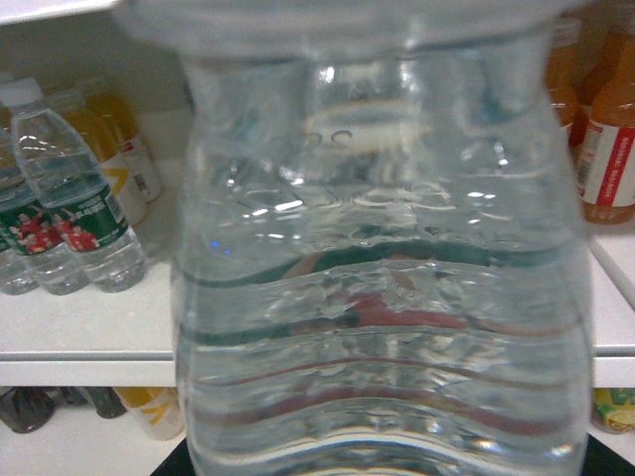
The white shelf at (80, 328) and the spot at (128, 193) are 20 cm apart.
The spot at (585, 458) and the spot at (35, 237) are 48 cm apart.
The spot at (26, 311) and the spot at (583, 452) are 53 cm apart.
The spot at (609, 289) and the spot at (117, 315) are 48 cm apart.
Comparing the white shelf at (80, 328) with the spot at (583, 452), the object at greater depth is the white shelf at (80, 328).
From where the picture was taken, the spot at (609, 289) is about 35 cm away.
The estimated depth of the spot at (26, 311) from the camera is 44 cm.
